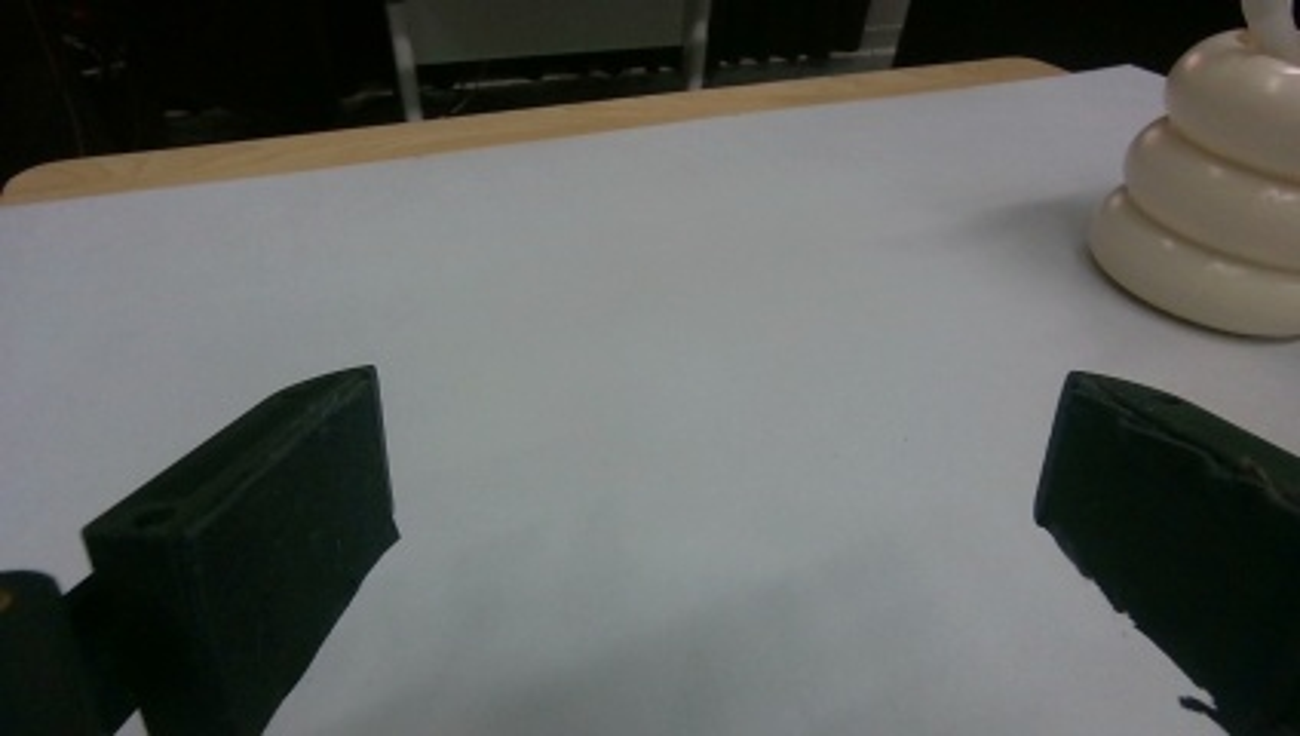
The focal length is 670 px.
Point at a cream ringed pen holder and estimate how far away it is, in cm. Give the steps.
Pixel: (1194, 237)
Opposite edges: (1194, 47), (1194, 320)
Span in the image = 320 − 47 = 273 px
True span ≈ 10.9 cm
Distance from the camera = focal length × true span ÷ span in the image = 670 × 10.9 ÷ 273 = 26.8 cm
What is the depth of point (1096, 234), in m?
0.311
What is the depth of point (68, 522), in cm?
17.9
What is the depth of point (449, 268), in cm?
28.1
